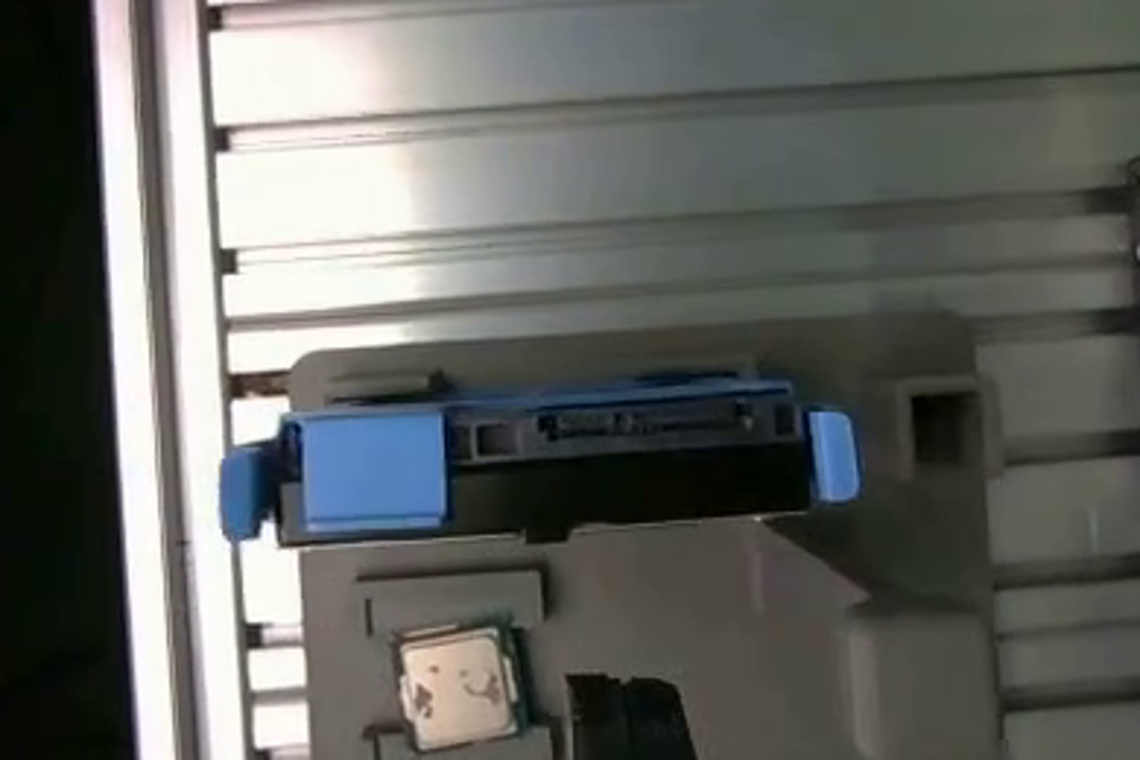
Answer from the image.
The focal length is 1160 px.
* **the processor chip - width:** 34 millimeters
